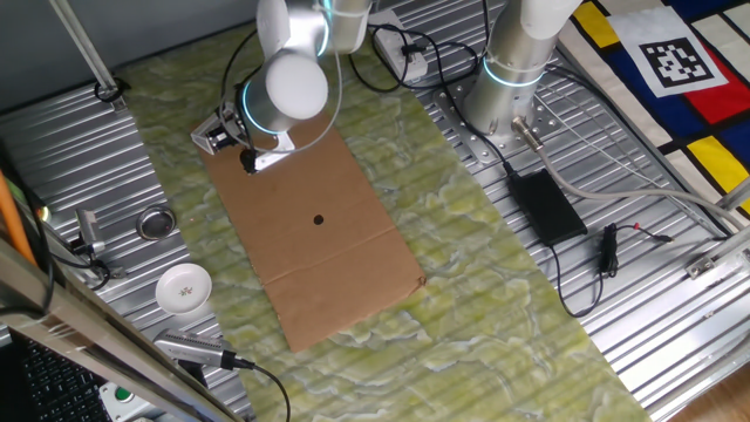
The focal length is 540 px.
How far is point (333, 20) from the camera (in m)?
0.851
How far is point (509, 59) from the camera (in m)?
1.040
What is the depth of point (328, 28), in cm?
85.6
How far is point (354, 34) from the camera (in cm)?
88.3
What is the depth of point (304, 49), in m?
0.773
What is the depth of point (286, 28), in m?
0.808
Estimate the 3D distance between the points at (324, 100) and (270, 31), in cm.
14.7
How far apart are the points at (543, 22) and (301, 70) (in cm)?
45.4
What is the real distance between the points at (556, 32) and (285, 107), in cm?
53.1
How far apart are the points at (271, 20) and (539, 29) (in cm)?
47.3
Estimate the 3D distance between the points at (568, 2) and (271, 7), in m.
0.496
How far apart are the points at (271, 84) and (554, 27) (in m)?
0.528
